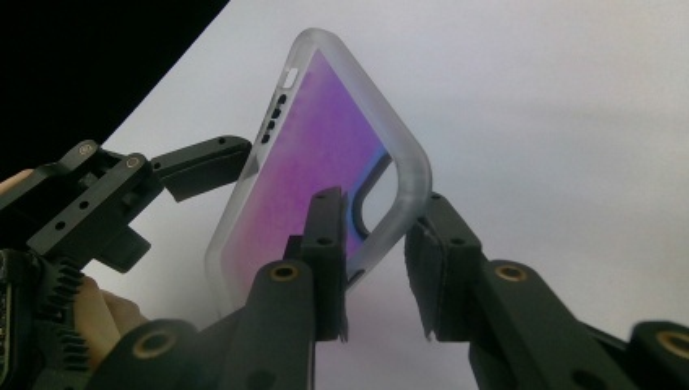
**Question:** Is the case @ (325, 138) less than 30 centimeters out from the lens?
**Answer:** yes

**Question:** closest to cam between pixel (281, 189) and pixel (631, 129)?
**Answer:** pixel (281, 189)

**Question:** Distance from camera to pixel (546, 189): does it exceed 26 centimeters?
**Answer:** no

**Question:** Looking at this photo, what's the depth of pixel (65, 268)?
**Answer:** 12.5 centimeters

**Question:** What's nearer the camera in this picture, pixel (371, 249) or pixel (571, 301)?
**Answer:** pixel (371, 249)

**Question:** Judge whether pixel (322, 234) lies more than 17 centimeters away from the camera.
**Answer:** no

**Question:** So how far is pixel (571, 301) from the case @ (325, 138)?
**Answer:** 14.8 centimeters

